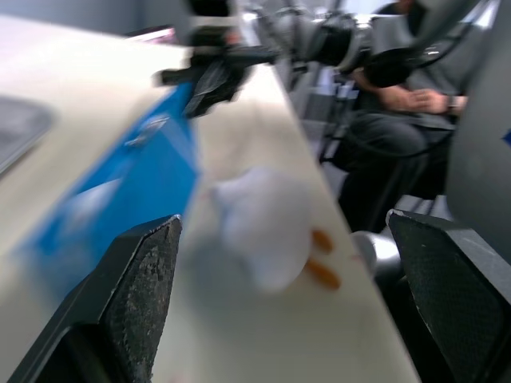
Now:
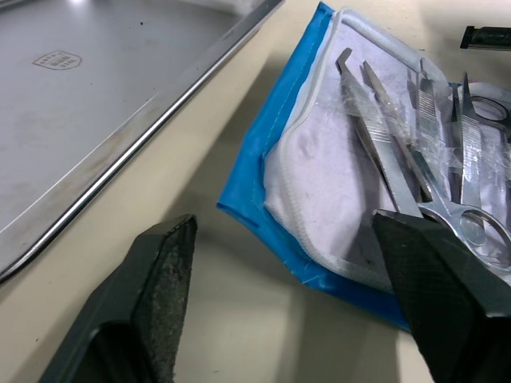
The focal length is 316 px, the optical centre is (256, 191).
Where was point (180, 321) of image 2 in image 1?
on the gripper
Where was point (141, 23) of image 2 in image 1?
out of view
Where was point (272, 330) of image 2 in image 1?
out of view
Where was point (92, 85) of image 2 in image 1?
out of view
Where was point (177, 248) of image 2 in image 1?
on the gripper
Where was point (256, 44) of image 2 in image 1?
[29, 163]
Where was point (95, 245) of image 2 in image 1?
out of view
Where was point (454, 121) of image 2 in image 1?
hidden
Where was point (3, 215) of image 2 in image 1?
out of view
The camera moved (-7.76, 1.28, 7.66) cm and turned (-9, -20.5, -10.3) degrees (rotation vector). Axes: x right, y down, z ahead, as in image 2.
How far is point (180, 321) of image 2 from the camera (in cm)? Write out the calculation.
In image 1: it moves with the camera, so can't triangulate
Depth by eye ≈ 8.4 cm
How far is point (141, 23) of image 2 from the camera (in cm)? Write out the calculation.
In image 1: out of view, so can't triangulate
Depth by eye ≈ 24.2 cm
